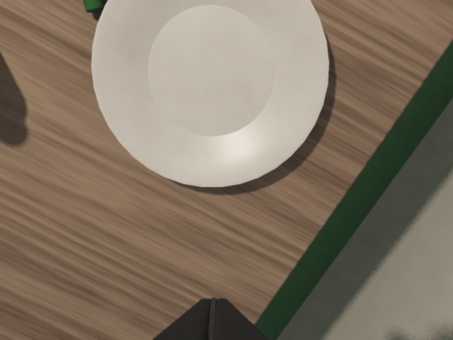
Input: What do the fingertips have to move, sideways, up/down and forward/back, to reach the plate @ (x=210, y=83), in meters? Answer in a sentence.
Output: Getting the fingertips onto the plate @ (x=210, y=83) requires moving 0.015m to the left, 0.046m up and 0.252m forward.
Input: how far forward along the gripper's axis is the spot at (x=354, y=90) relative to the finger tips
Use meters. Answer in a sentence.
Output: The axial distance from the jaws to the spot at (x=354, y=90) is 0.252m.
Input: Quick sanity check: is the spot at (x=47, y=261) closer than 0.2m to the end effector tips?
Output: No.
Input: Alignment to the spot at (x=354, y=90), two components please: lateral and vertical. Use meters. Answer in a sentence.
Output: The sideways and vertical offset from the gripper's axis to the spot at (x=354, y=90) is 0.113m to the right and 0.040m up.
Input: Which way, and how far, should the hand shift sideways to be centered on the spot at (x=61, y=211), in meters? Answer in a sentence.
Output: The side offset from the fingertips to the spot at (x=61, y=211) works out to 0.168m to the left.
